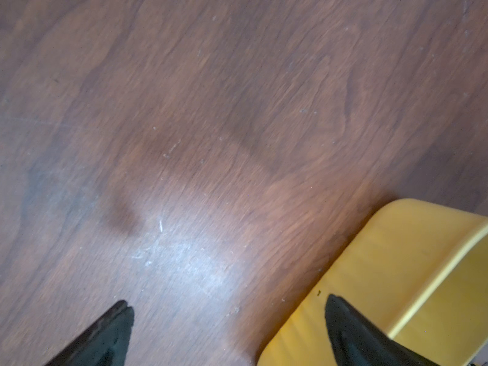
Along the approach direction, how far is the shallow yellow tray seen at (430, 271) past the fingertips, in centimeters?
About 2.5 cm.
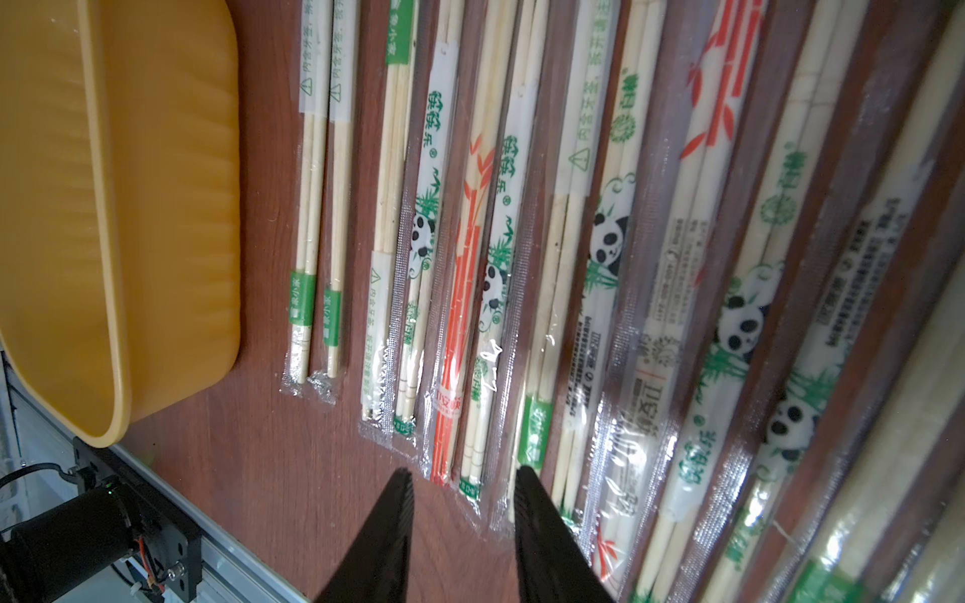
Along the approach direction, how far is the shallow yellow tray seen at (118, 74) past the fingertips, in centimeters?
About 8.0 cm.
